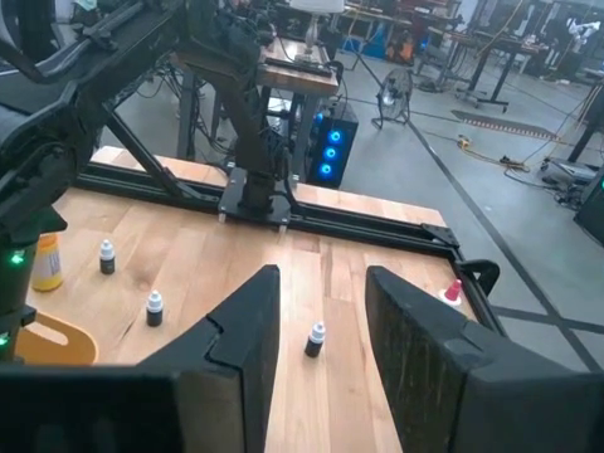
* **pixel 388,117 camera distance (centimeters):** 483
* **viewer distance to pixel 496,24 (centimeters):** 513
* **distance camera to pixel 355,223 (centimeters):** 78
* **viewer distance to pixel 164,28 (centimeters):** 31
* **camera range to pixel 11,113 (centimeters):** 22
